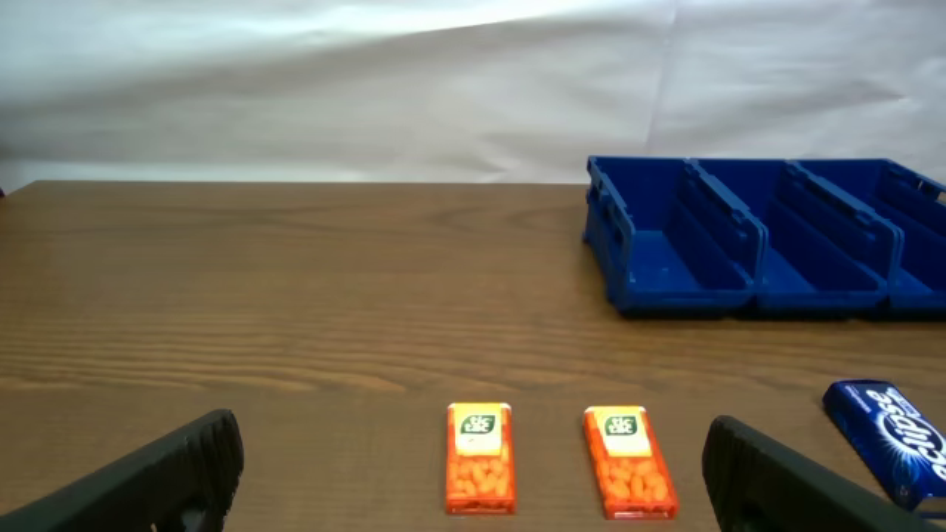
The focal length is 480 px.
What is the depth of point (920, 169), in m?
0.59
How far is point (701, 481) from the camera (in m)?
0.27
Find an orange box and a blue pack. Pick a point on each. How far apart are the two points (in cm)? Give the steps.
Orange box: at (481, 472), depth ≈ 26.1 cm
Blue pack: at (897, 442), depth ≈ 26.3 cm
Offset in the image plane ≈ 23.1 cm
Depth offset = 26.3 - 26.1 = 0.2 cm
Total distance = sqrt(offset in the image plane^2 + depth offset^2) = sqrt(23.1^2 + 0.2^2) = 23.1 cm
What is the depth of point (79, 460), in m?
0.28
